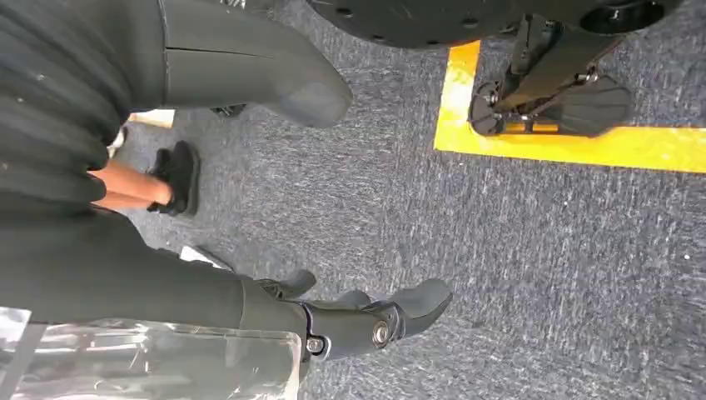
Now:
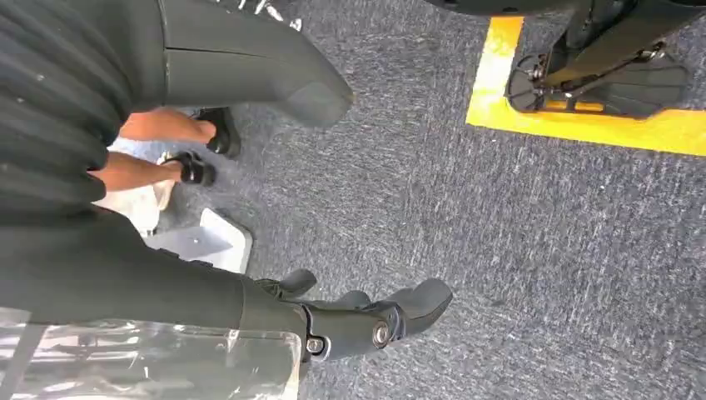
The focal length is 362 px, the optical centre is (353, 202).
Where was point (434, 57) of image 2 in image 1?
[399, 87]
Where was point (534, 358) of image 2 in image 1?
[517, 379]
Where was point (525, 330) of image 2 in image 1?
[506, 350]
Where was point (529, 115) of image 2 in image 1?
[492, 138]
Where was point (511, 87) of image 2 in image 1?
[473, 112]
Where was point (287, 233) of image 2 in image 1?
[268, 266]
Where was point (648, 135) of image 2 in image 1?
[602, 151]
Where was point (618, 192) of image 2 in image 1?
[581, 207]
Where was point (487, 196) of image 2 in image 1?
[459, 218]
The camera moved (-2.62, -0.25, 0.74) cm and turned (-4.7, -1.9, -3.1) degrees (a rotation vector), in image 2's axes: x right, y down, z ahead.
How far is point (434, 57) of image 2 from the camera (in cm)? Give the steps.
Same point in image 1: (399, 87)
Lens distortion: small
With the camera's turn undone = (399, 87) rotated by (4.7, 1.9, 3.1) degrees = (420, 56)
Disparity in x = 420 - 434 = -14 px
Pixels from centre = 420 - 353 = 67 px
Depth = (focal length * move right - pixels from centre * move ahead) / disparity = (362 * (-2.62) - 67 * 0.74) / (-14) = (-948.44 - 49.58) / (-14) = -998.02 / (-14) = 71.3 cm
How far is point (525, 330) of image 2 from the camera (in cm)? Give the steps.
Same point in image 1: (506, 350)
Lens distortion: small
With the camera's turn undone = (506, 350) rotated by (4.7, 1.9, 3.1) degrees = (508, 326)
Disparity in x = 508 - 525 = -17 px
Pixels from centre = 508 - 353 = 155 px
Depth = (focal length * move right - pixels from centre * move ahead) / disparity = (362 * (-2.62) - 155 * 0.74) / (-17) = (-948.44 - 114.7) / (-17) = -1063.14 / (-17) = 62.5 cm
